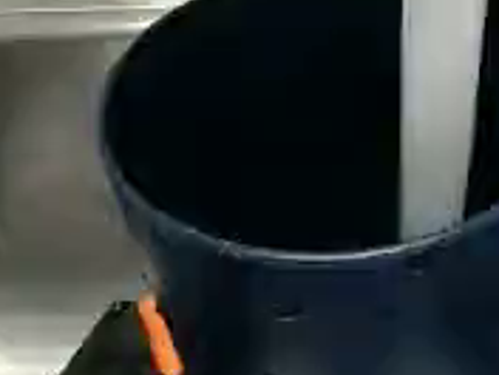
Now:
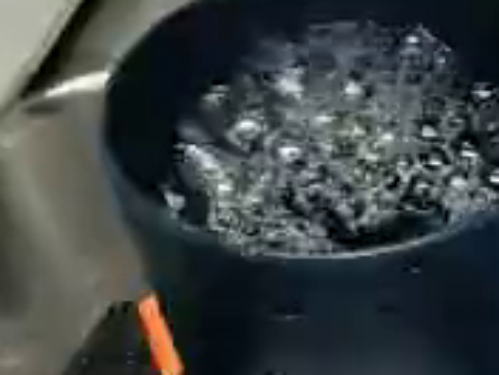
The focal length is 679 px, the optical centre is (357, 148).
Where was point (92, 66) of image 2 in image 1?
out of view
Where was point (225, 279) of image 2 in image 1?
on the gripper
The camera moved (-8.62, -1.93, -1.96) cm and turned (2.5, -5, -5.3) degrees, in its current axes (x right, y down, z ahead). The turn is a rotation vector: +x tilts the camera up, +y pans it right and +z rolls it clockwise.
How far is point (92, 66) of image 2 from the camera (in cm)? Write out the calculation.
In image 1: out of view, so can't triangulate
Depth ~ 33.0 cm
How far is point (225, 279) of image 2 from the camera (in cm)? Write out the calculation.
In image 1: it moves with the camera, so can't triangulate
Depth ~ 8.1 cm
